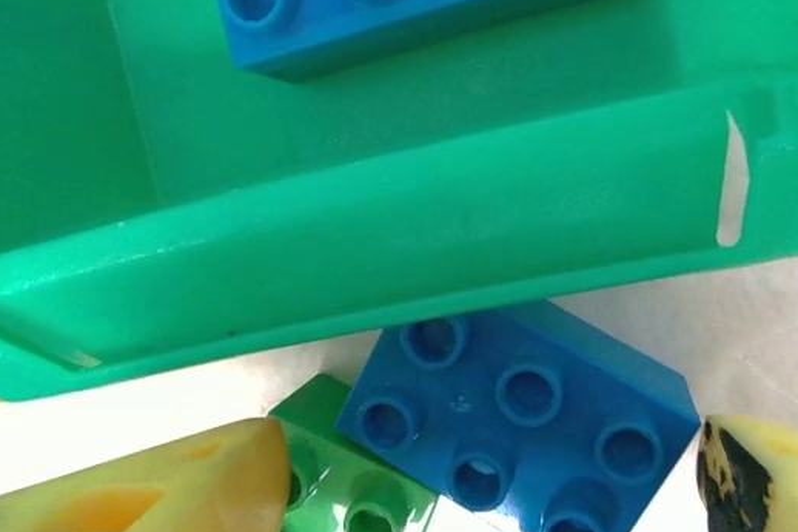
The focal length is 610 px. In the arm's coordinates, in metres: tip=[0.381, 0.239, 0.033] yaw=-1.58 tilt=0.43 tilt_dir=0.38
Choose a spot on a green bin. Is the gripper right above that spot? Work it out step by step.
Green bin: at (201, 210)
Spot straight below the gripper: (492, 448)
Gap right in the image ≈ -0.027 m
Gap up in the image ≈ 0.038 m
Image right, in the arm's axes = (cos(yaw), sin(yaw)) = (cos(-1.58), sin(-1.58)) = (-0.009, -1.000)
Image up, in the arm's axes = (-sin(yaw), cos(yaw)) = (1.000, -0.009)
Move = gap right · image right + gap up · image up = -0.027 · (-0.009, -1.000) + 0.038 · (1.000, -0.009) = (0.038, 0.027) m
Target = tip + move = (0.381, 0.239) + (0.038, 0.027) = (0.419, 0.266) m
Distance to move = √(0.038² + 0.027²) = 0.047 m
Lined up (within 0.02 m)? 0.047 ≥ 0.02, so no
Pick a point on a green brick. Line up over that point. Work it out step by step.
Green brick: at (358, 517)
Spot straight below the gripper: (492, 448)
Gap right in the image ≈ -0.022 m
Gap up in the image ≈ -0.012 m
Image right, in the arm's axes = (cos(yaw), sin(yaw)) = (cos(-1.58), sin(-1.58)) = (-0.009, -1.000)
Image up, in the arm's axes = (-sin(yaw), cos(yaw)) = (1.000, -0.009)
Move = gap right · image right + gap up · image up = -0.022 · (-0.009, -1.000) + (-0.012) · (1.000, -0.009) = (-0.012, 0.022) m
Target = tip + move = (0.381, 0.239) + (-0.012, 0.022) = (0.369, 0.261) m
Distance to move = √((-0.012)² + 0.022²) = 0.025 m
Lined up before the move (within 0.02 m)? 0.025 ≥ 0.02, so no
